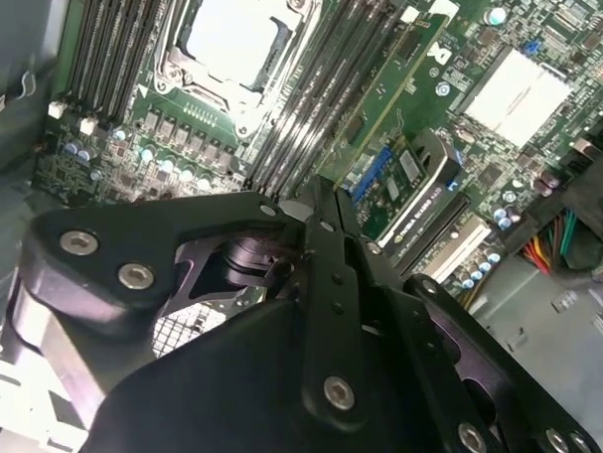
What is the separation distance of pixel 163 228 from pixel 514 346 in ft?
0.81

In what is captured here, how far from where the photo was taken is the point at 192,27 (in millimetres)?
217

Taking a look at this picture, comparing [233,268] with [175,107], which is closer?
[233,268]

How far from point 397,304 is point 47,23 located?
250 millimetres

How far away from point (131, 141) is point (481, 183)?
235 millimetres

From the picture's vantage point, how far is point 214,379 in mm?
65

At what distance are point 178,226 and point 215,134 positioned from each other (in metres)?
0.18

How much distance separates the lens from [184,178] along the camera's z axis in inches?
10.60

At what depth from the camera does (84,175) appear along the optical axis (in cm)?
27.7

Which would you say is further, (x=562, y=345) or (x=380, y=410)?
(x=562, y=345)

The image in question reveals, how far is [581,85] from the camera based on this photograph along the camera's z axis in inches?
8.92

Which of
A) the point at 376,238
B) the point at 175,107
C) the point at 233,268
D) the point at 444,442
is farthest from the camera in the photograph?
the point at 175,107

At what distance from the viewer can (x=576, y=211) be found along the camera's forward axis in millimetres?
222

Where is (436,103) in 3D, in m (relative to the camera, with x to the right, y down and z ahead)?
(0.082, -0.074, 0.237)

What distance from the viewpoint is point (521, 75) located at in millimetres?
215

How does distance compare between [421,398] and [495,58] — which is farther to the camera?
[495,58]

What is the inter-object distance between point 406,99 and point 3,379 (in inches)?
10.19

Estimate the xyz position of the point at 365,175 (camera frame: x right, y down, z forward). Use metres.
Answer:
(0.042, -0.034, 0.262)

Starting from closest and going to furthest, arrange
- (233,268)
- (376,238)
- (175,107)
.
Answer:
(233,268) < (376,238) < (175,107)

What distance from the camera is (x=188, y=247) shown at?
93 millimetres

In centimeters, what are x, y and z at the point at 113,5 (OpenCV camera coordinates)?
(-10.6, -12.4, 21.6)

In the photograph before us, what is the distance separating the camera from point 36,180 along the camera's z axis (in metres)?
0.28

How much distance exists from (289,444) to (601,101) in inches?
10.59
